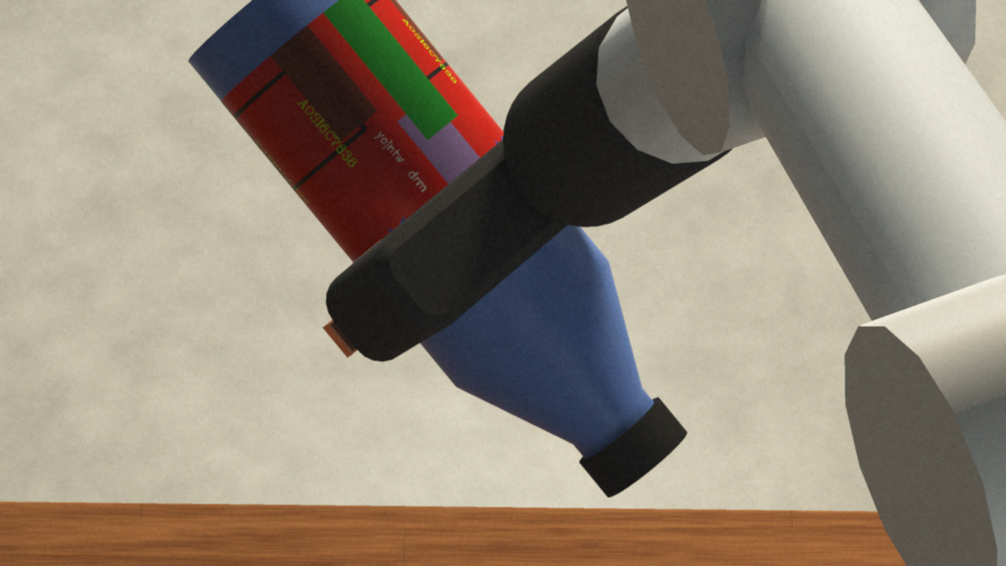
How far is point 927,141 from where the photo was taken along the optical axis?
0.54 metres

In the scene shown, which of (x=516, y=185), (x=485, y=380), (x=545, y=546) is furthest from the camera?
(x=545, y=546)

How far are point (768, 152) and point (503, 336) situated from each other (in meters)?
1.53

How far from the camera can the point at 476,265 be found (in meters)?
0.75

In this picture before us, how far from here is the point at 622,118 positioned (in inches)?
27.03

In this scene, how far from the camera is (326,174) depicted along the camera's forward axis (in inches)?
33.11

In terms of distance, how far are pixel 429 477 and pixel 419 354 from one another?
110 millimetres

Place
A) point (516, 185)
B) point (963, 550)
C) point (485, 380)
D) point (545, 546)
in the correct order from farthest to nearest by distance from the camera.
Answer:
point (545, 546) → point (485, 380) → point (516, 185) → point (963, 550)

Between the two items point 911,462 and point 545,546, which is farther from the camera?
point 545,546

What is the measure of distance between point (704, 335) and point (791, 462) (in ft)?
0.42

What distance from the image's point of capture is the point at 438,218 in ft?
2.46

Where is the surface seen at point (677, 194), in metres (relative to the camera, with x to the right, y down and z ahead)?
(0.135, -0.068, 2.320)

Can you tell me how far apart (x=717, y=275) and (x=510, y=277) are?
144.3 cm

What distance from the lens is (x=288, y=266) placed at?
7.472 feet

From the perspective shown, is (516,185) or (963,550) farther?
(516,185)

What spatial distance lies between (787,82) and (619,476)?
0.29 metres

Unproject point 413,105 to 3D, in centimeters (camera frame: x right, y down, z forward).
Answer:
(-2.5, -5.0, 83.8)

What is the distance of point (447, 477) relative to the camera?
7.087 feet

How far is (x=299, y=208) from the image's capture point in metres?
2.31

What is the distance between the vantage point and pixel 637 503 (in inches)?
84.51

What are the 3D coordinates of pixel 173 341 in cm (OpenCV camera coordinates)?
(-24.6, 4.4, 223.4)

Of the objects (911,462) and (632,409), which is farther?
(632,409)
